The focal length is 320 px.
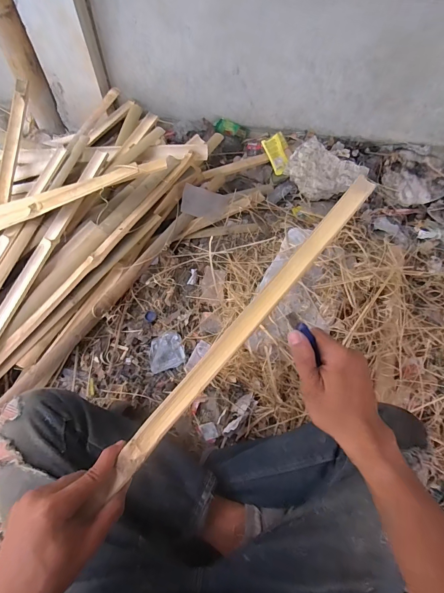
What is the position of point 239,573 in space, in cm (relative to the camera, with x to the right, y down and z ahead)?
(2.3, 36.7, 42.6)

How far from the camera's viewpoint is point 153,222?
85.5 centimetres

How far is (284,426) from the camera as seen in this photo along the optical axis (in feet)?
2.40

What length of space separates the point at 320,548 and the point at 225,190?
3.034 ft

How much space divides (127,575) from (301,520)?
0.817 ft

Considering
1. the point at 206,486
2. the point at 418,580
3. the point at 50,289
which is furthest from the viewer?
the point at 50,289

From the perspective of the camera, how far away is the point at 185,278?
0.90 metres

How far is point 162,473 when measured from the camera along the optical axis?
0.56 m

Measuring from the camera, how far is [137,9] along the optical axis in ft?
2.81

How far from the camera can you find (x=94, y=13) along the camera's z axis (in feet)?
2.88

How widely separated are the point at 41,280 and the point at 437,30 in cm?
116.0

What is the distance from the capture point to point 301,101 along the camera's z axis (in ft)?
3.32

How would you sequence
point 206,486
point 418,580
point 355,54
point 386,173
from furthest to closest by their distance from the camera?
1. point 386,173
2. point 355,54
3. point 206,486
4. point 418,580

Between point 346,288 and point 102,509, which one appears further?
point 346,288

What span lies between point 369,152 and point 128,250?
33.69 inches

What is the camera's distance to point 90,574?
408 millimetres

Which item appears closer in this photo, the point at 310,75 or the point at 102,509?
the point at 102,509

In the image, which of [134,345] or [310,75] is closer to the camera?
[134,345]

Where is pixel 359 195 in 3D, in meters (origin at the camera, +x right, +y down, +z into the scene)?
(0.180, -0.132, 0.418)

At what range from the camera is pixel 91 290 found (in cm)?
78.5

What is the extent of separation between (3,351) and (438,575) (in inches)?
31.56

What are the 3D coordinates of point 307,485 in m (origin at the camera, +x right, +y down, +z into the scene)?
(0.148, 0.326, 0.554)

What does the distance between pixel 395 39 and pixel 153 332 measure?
3.278 feet
